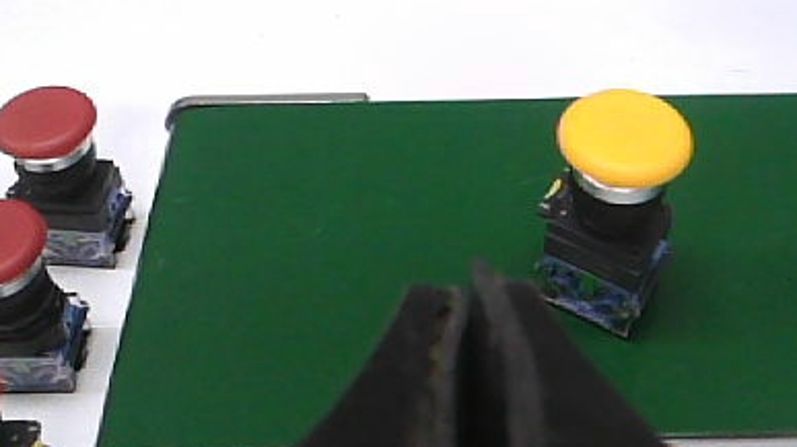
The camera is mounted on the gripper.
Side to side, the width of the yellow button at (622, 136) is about 3.9 centimetres.
